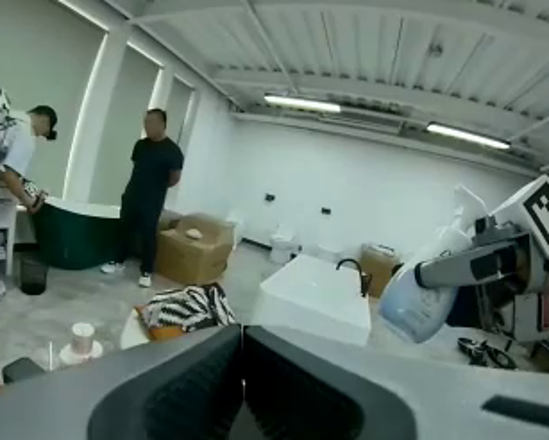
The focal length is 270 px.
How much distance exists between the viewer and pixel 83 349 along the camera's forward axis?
27.8cm

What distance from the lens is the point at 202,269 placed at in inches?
102.25

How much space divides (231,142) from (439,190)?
153.14 inches

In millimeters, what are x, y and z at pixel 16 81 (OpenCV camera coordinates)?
(-2253, -1209, 1569)

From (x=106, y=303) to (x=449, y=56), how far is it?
376.4cm

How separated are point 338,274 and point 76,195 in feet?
9.307

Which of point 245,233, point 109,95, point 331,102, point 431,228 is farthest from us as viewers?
point 245,233

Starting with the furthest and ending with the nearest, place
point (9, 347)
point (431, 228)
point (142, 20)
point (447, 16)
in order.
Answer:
point (431, 228), point (142, 20), point (447, 16), point (9, 347)

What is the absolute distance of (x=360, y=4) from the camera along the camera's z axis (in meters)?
1.597

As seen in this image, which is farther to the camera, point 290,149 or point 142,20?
point 290,149

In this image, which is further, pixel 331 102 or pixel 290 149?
pixel 290 149

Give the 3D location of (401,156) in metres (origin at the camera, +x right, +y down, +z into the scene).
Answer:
(2.216, -1.063, 4.478)

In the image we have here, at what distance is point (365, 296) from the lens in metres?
2.077

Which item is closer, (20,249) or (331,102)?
(20,249)

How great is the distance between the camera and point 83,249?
2.103 metres

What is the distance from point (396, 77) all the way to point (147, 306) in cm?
344.6

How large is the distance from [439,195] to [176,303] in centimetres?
456.9

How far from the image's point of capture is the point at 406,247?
4535 mm

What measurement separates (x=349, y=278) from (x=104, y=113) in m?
3.076

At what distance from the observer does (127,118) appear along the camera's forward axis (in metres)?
2.900

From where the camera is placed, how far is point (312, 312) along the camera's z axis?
1599 millimetres

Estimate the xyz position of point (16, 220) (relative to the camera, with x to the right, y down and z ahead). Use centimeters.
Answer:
(-230.6, 5.6, 181.0)

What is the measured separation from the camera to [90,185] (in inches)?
101.75
